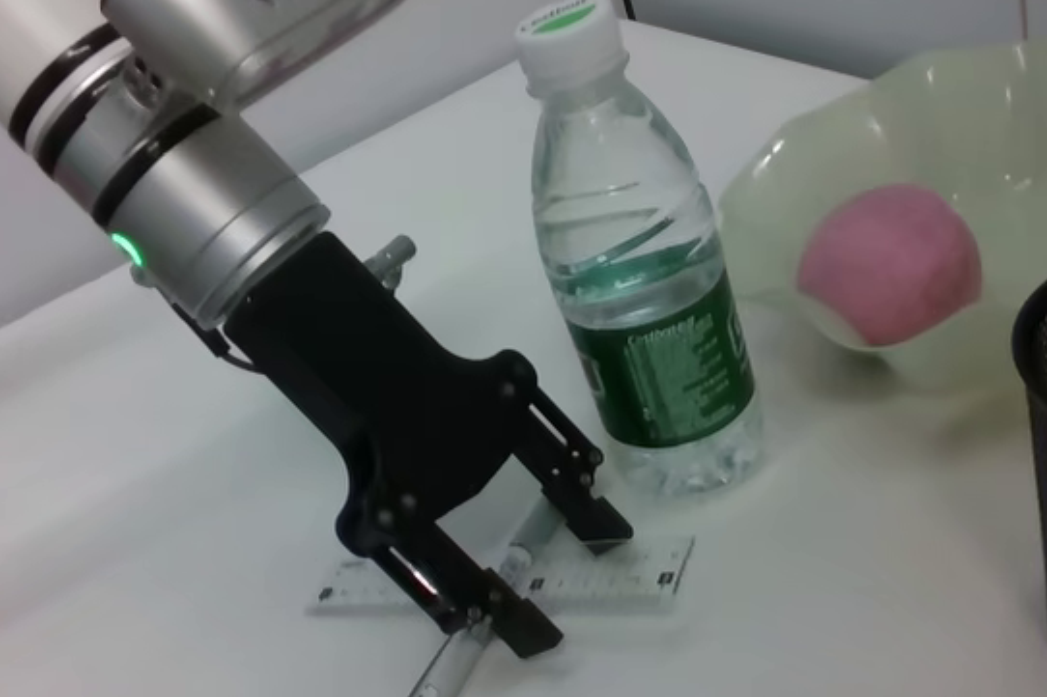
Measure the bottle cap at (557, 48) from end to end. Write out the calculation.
Physical size: about 3.1 cm
Edge pixels: (520, 61), (618, 28)
Apparent size = sqrt((618 - 520)^2 + (61 - 28)^2) = 103 px
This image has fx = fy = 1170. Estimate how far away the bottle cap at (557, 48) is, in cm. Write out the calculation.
Depth = focal length * physical size / apparent size = 1170 * 3.1 / 103 = 35.2 cm
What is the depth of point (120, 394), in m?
0.65
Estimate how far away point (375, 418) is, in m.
0.34
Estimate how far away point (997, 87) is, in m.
0.51
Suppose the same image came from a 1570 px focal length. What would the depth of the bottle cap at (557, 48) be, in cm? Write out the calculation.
Depth = focal length * physical size / apparent size = 1570 * 3.1 / 103 = 47.3 cm
